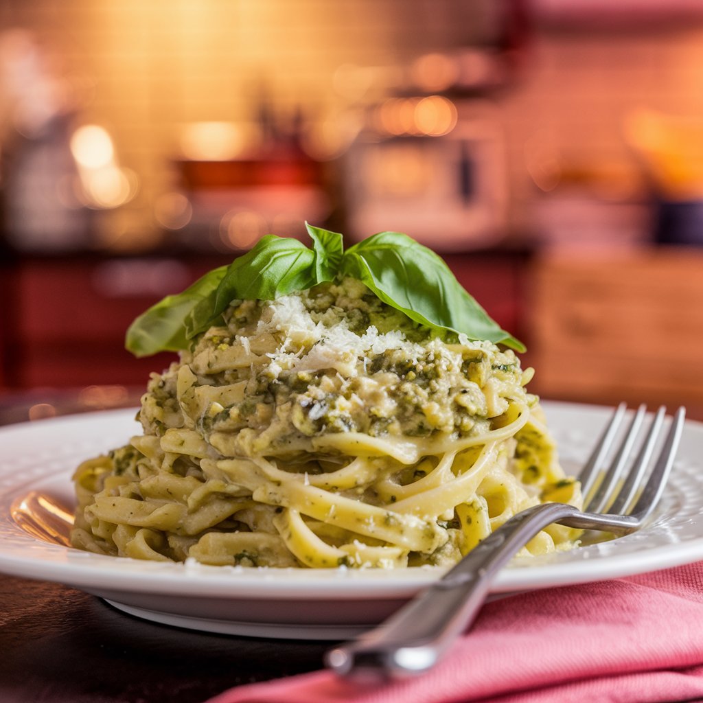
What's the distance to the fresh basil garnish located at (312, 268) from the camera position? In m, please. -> 0.495
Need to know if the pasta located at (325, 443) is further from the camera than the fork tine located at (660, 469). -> no
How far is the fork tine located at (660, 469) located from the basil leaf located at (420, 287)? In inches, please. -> 4.1
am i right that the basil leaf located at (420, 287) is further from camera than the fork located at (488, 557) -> yes
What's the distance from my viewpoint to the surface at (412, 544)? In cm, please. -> 45.1
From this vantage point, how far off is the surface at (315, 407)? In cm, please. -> 44.9
